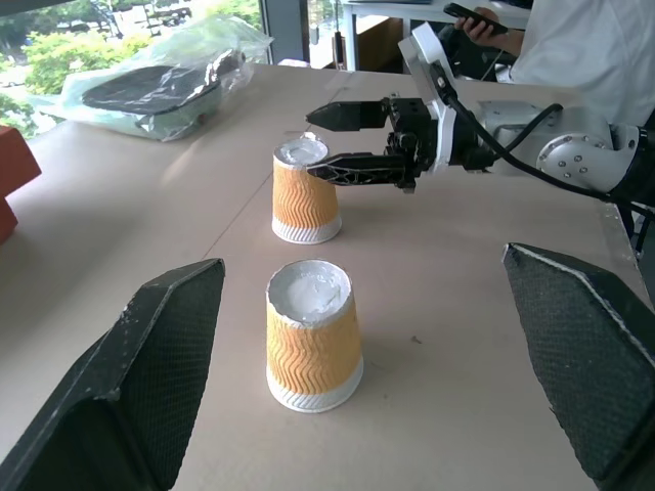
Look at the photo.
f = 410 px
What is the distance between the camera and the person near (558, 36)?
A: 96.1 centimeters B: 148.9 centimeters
A: 96.1 centimeters
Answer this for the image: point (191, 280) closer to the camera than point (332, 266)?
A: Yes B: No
A: Yes
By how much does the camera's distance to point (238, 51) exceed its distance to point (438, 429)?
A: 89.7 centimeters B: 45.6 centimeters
B: 45.6 centimeters
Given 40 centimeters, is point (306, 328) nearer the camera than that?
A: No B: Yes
B: Yes
